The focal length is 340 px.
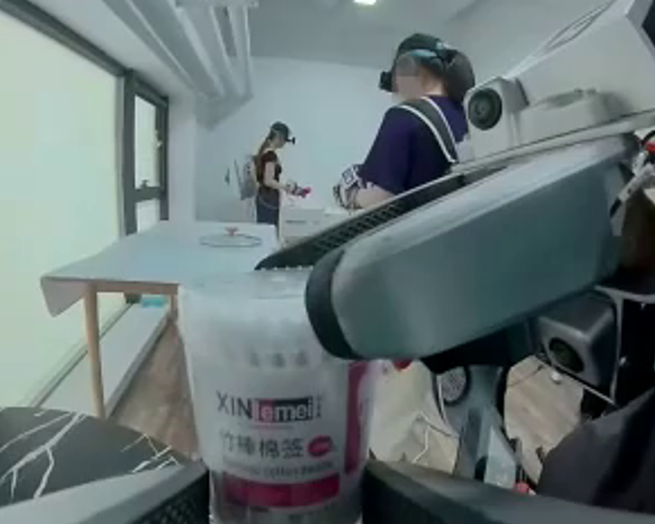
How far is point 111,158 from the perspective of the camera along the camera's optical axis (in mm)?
1973

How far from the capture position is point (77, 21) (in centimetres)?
116.7

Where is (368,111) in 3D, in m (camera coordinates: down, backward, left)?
(-1.882, -4.121, -0.525)

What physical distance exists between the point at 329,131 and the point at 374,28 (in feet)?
4.848

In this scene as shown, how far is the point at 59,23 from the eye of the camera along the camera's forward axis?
1126 millimetres

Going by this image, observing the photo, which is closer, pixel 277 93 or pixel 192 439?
pixel 192 439

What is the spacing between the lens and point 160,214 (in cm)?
309.7

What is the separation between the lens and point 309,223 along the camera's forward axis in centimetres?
275.0

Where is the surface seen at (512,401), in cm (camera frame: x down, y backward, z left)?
(75.7, -171.5, -105.6)

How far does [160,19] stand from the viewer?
5.558ft

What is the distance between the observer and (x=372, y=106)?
411.6 centimetres

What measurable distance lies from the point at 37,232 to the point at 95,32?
1068 millimetres

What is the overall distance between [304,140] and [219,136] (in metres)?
1.027

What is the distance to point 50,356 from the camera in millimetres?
1298

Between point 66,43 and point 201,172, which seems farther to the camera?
point 201,172

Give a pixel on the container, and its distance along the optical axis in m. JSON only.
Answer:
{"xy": [280, 408], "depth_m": 0.066}

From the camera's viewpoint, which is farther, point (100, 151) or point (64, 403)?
point (100, 151)

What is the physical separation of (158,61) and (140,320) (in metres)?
1.768
